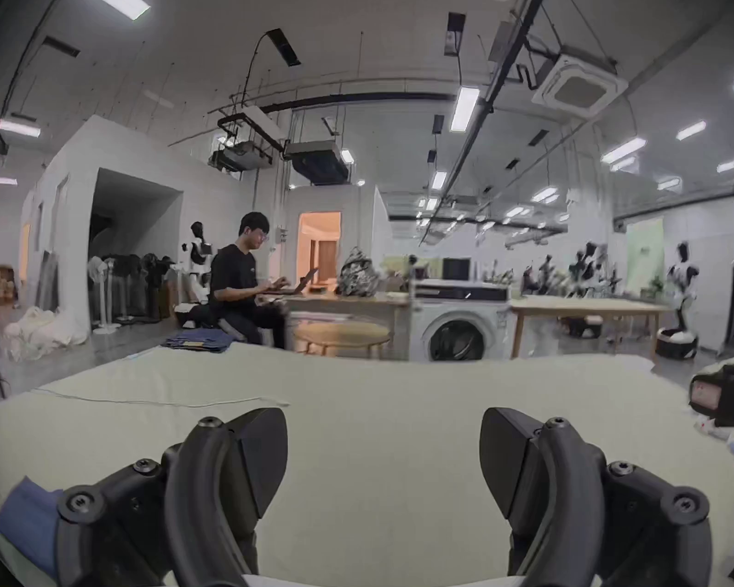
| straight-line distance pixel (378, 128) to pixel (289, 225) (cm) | 396 |
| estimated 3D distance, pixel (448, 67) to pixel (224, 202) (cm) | 544 |
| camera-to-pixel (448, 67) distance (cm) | 337 |
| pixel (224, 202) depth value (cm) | 526 |
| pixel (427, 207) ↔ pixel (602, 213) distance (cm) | 555 |
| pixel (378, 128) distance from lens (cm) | 690 |
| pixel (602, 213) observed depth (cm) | 464 |
